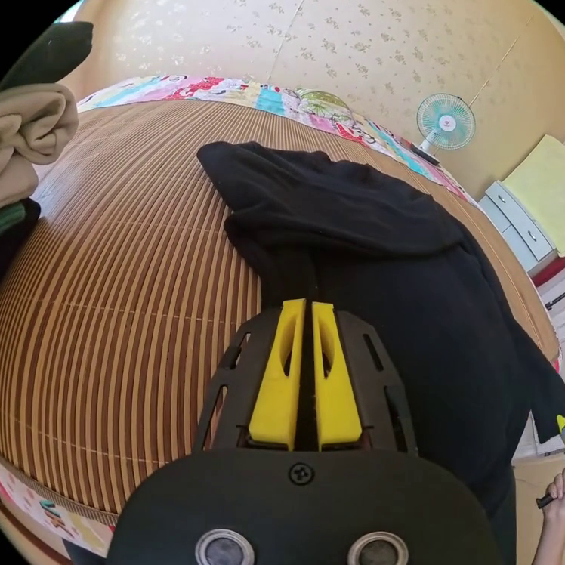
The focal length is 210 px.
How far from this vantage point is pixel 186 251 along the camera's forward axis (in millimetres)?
188

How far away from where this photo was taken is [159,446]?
0.096 metres

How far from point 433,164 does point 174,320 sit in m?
1.640

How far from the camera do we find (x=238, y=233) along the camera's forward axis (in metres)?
0.211

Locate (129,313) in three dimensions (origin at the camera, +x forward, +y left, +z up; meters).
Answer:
(0.140, 0.118, -0.020)

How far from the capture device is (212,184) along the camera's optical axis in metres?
0.259

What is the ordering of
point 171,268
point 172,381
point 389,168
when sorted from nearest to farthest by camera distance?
1. point 172,381
2. point 171,268
3. point 389,168

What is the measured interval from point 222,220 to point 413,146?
5.105 ft

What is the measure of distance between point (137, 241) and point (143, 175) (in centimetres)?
13.0

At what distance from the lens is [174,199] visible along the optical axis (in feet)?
0.735

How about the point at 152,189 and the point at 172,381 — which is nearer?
the point at 172,381

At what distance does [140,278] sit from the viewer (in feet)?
0.522

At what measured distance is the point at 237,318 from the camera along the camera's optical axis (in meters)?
0.164

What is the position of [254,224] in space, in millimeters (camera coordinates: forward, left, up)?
(208, 28, 57)

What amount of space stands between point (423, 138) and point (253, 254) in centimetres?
186.5

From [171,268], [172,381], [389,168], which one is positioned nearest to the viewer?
[172,381]

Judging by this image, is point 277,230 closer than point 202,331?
No

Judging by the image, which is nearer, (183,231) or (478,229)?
(183,231)

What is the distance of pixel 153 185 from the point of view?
9.07 inches

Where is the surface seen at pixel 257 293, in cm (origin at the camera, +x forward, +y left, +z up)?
(18.8, 2.2, -0.9)

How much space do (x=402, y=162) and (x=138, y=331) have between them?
992 mm

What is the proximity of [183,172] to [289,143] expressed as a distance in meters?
0.286

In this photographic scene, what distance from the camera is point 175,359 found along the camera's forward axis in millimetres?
132
